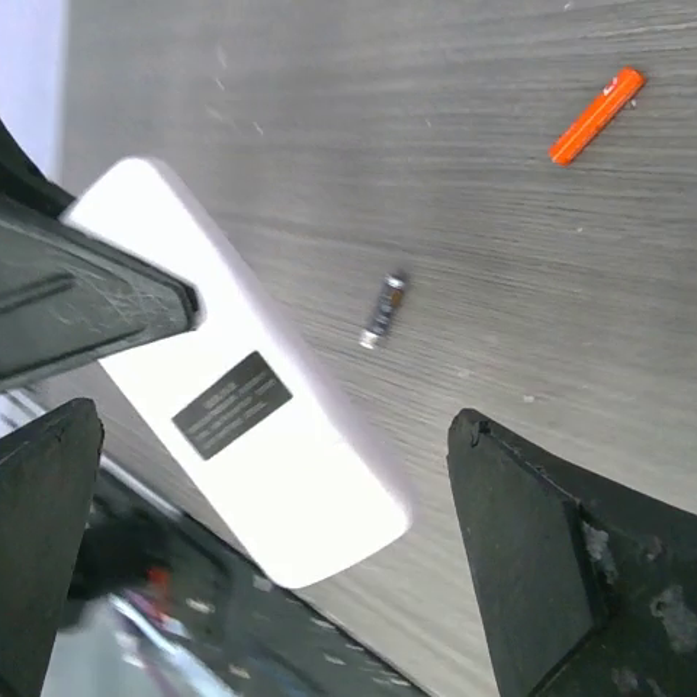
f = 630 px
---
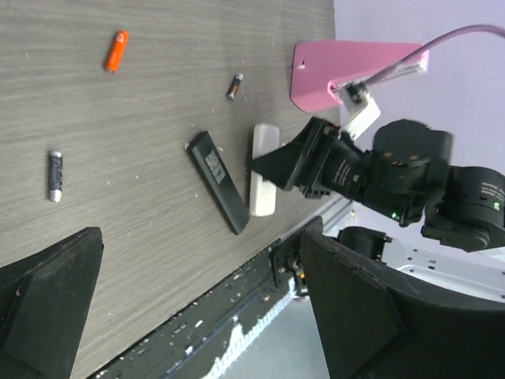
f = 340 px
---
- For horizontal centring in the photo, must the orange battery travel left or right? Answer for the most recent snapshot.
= right
